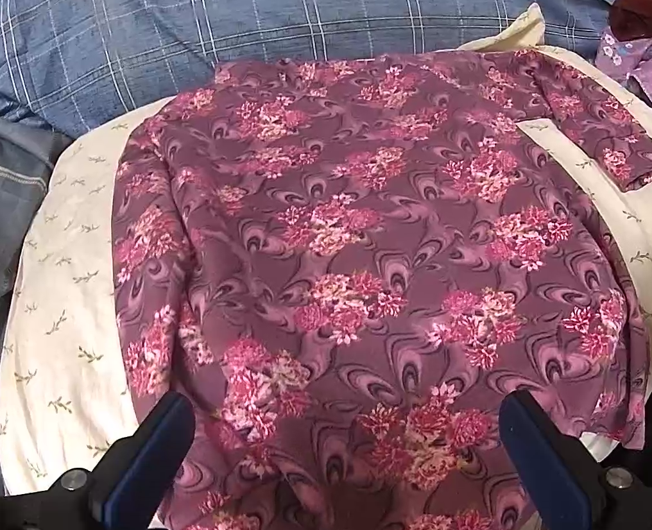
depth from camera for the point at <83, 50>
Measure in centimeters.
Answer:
I'd estimate 41.2 centimeters.
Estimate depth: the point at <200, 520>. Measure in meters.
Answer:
I'd say 0.157 meters.
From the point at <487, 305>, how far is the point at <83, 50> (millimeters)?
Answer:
Around 578 millimeters, point to point.
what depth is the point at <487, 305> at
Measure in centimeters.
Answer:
24.4 centimeters or so.
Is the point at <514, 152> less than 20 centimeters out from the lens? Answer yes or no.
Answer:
no
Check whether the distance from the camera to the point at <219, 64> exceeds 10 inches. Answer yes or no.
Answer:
yes
